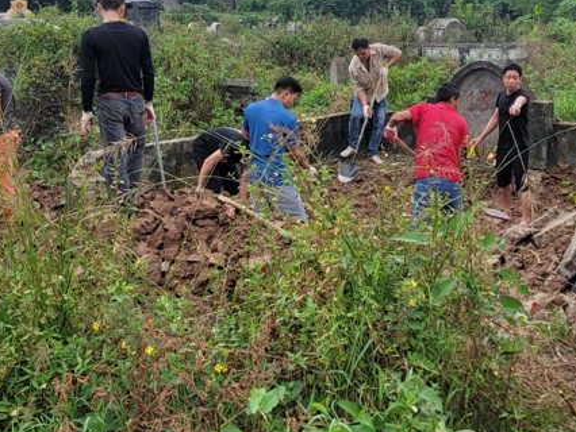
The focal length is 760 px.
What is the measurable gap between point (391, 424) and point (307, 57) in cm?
1363

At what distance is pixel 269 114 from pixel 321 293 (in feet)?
7.48

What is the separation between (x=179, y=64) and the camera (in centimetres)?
997

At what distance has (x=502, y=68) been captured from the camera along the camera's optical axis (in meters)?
9.34

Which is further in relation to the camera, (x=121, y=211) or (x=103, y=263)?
(x=121, y=211)

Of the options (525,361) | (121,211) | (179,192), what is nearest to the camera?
(525,361)

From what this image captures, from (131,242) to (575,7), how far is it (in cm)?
2373

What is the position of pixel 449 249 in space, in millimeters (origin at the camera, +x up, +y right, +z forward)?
(-128, 640, 2997)

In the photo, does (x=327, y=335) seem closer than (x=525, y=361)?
Yes

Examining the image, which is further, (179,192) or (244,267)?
(179,192)

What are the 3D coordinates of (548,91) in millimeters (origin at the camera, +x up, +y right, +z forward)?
(1795, 3740, 10638)

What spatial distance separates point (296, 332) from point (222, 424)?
1.46 ft

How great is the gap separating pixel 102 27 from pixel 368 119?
3914 millimetres

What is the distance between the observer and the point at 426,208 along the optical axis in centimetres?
351

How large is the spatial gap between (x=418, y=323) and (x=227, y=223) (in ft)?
7.11

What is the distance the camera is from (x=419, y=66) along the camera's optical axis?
12150 millimetres

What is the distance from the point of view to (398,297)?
9.62 ft

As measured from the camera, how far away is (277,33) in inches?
642

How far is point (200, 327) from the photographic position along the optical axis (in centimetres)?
304

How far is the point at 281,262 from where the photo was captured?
10.2 ft

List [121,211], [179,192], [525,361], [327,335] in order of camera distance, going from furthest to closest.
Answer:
[179,192]
[121,211]
[525,361]
[327,335]

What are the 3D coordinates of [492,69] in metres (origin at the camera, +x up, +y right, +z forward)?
(1.79, 2.50, 9.05)

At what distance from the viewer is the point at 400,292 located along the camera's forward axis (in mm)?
2902
